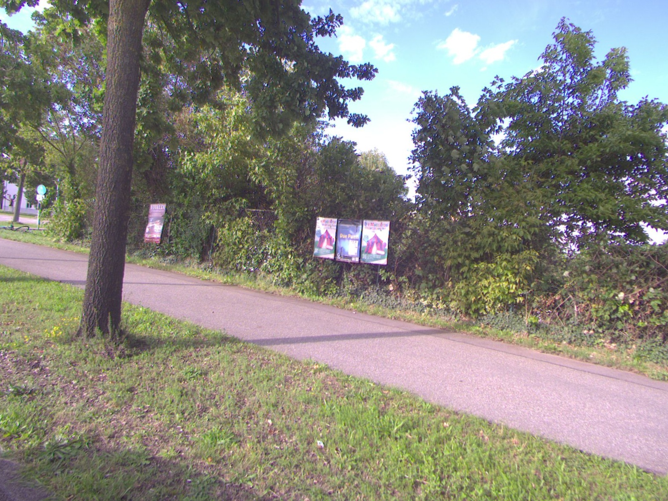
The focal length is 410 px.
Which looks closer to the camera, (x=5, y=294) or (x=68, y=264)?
(x=5, y=294)

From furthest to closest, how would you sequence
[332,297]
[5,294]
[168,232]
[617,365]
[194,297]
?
[168,232], [332,297], [194,297], [5,294], [617,365]

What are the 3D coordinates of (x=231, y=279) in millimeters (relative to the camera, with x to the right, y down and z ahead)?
(-2520, 703, 10383)

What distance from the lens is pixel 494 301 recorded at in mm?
6986

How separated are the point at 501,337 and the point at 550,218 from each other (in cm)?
277

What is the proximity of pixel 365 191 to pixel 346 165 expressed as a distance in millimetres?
852

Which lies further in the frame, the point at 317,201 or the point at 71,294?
the point at 317,201

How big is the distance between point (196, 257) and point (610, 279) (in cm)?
973

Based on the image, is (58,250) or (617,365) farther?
(58,250)

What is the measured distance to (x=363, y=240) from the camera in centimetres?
865

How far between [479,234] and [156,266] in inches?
358

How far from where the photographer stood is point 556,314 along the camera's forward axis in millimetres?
7327

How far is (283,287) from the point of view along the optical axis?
975 cm

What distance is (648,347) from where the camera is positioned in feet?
18.8

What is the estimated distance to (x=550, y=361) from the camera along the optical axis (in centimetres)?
562

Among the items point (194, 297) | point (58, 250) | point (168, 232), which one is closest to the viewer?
point (194, 297)

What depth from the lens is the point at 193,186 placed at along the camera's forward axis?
1267 centimetres

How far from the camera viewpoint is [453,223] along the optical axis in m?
7.82

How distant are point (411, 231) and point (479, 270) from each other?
6.37 feet

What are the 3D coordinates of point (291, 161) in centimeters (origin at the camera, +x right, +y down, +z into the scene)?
(-102, -209, 1023)

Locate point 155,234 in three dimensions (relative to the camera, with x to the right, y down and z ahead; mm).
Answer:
(-5442, -478, 13004)

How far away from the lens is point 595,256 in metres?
6.74

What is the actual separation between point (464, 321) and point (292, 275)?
167 inches
